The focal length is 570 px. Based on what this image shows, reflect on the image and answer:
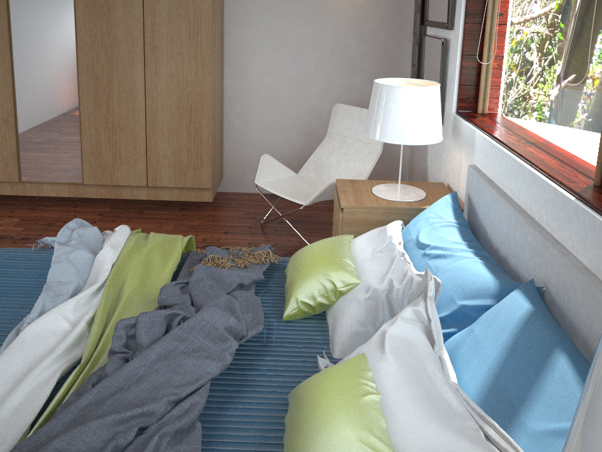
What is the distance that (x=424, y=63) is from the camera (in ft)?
11.8

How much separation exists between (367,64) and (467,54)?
4.14 feet

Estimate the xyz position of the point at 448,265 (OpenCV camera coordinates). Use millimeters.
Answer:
(549, 141, 2184)

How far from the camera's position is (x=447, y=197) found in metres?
2.66

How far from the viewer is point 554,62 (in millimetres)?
2165

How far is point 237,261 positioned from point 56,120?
6.56 ft

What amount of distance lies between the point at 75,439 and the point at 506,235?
1.62 m

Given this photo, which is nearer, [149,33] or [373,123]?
[373,123]

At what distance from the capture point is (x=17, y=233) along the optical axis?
3.63 metres

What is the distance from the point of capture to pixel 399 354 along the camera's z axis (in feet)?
5.40

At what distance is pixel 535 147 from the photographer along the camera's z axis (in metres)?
2.35

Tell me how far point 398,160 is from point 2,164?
9.35 ft

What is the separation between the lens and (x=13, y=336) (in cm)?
197

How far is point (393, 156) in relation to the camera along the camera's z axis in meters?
4.40

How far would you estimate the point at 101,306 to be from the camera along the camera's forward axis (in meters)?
2.11

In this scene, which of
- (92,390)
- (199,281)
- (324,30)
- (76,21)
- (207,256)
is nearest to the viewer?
(92,390)

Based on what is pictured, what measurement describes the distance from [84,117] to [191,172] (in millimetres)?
793

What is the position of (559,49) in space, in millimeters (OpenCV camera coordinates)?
(996, -673, 2117)

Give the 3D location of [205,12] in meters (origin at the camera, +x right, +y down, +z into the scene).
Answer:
(-0.61, -1.34, 3.43)

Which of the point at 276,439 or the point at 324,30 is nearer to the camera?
the point at 276,439

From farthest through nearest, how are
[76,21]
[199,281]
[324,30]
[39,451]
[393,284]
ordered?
[324,30] > [76,21] > [199,281] > [393,284] > [39,451]

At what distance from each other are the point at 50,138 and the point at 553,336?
3.30 m

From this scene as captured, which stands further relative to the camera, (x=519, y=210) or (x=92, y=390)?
(x=519, y=210)
